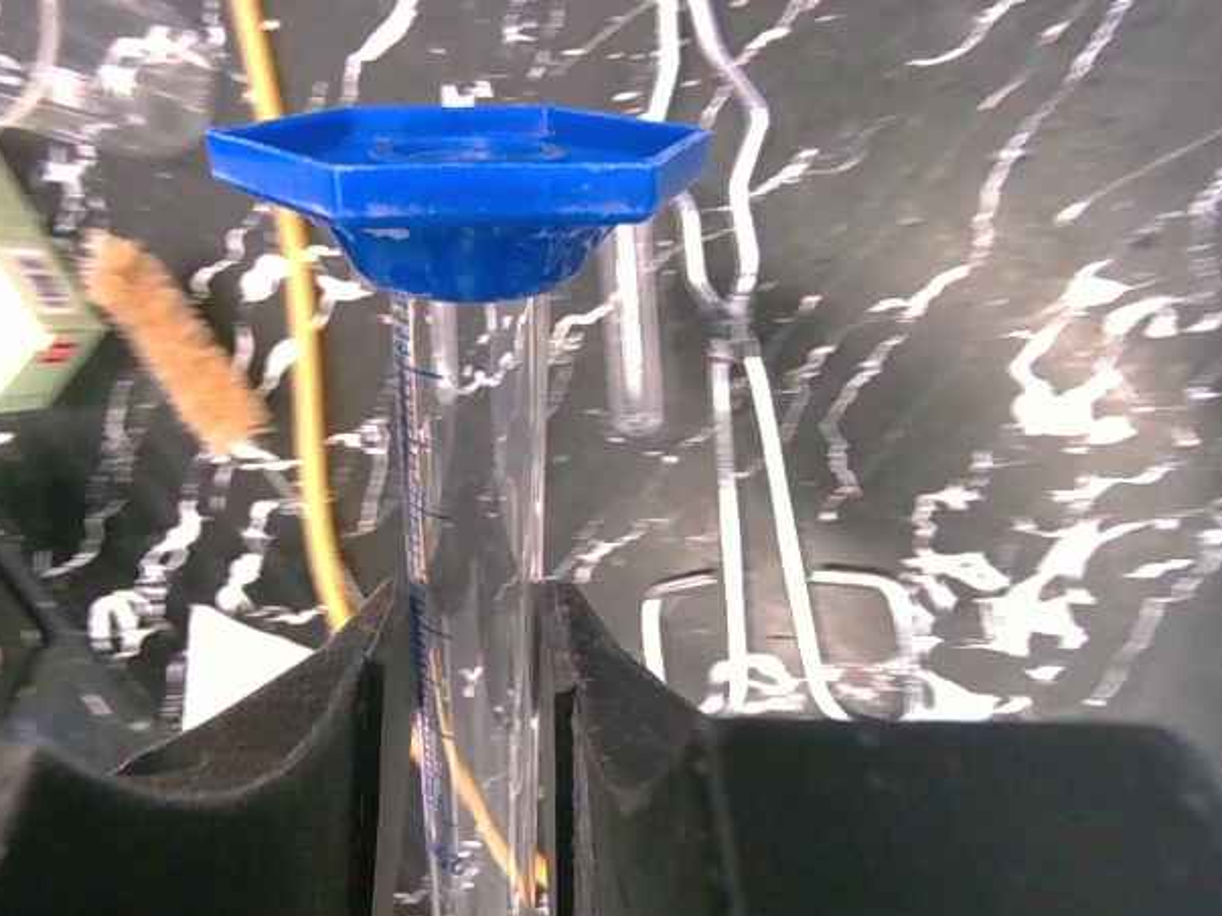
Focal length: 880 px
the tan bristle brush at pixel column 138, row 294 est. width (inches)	1
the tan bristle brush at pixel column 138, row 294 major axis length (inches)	4
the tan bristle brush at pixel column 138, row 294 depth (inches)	12
